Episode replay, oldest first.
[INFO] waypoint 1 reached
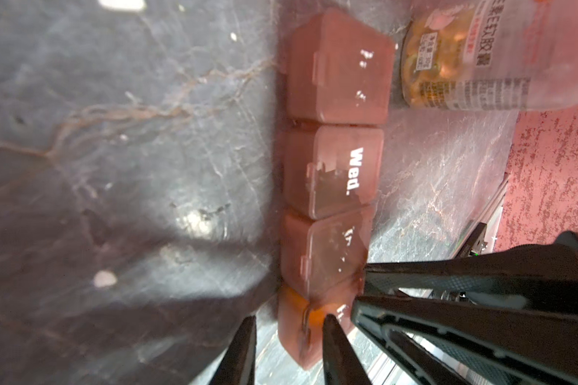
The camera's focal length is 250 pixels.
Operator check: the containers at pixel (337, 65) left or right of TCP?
Right, that's it.
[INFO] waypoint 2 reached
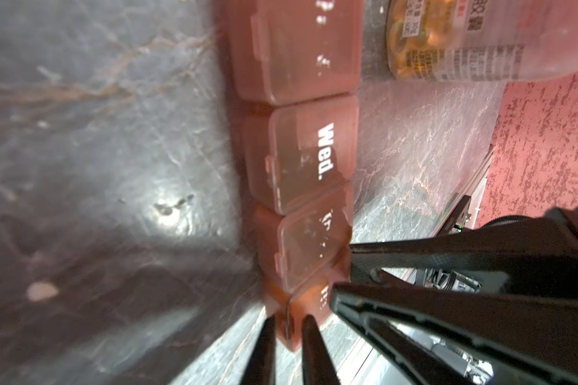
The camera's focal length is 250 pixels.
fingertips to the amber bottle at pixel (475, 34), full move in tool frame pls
The fingertips need to go 7.8 cm right, 9.5 cm up and 5.6 cm forward.
